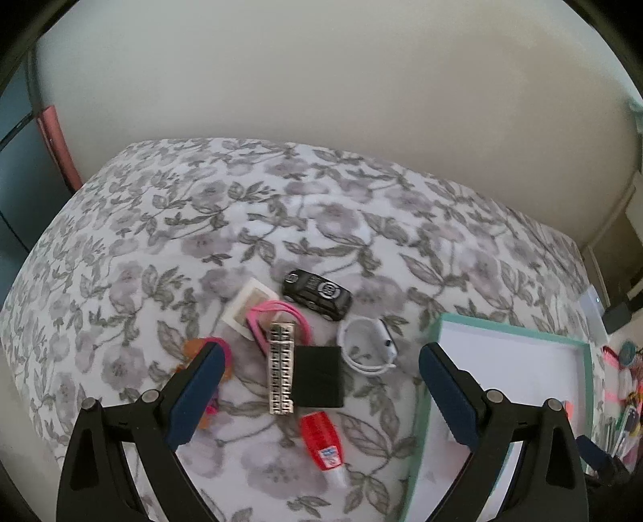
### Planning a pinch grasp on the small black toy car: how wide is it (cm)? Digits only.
3.3

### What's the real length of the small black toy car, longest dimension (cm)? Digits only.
7.3

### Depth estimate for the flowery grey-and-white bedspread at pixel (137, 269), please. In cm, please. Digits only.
26.8

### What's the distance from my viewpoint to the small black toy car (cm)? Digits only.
24.0

